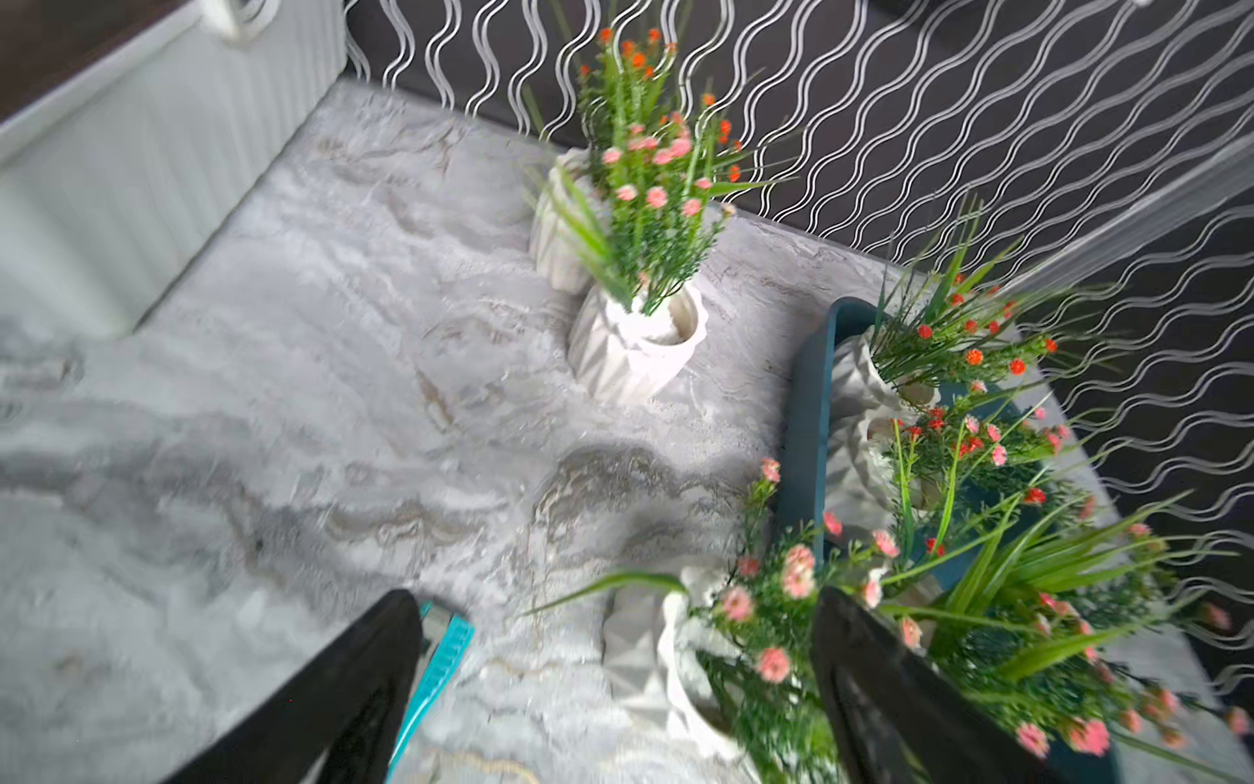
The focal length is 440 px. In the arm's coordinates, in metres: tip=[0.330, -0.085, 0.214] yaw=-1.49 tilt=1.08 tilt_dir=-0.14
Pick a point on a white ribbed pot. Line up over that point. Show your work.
White ribbed pot: at (572, 281)
Where the gripper would land: (485, 655)
Gap right in the image ≈ 0.031 m
Gap up in the image ≈ 0.265 m
Image right, in the arm's axes = (cos(yaw), sin(yaw)) = (cos(-1.49), sin(-1.49)) = (0.081, -0.997)
Image up, in the arm's axes = (-sin(yaw), cos(yaw)) = (0.997, 0.081)
Move = gap right × image right + gap up × image up = 0.031 × (0.081, -0.997) + 0.265 × (0.997, 0.081) = (0.267, -0.009) m
Goal = tip + move = (0.330, -0.085) + (0.267, -0.009) = (0.597, -0.094) m
Distance to move = √(0.267² + (-0.009)²) = 0.267 m
Already lined up (within 0.02 m)? 0.267 ≥ 0.02, so no
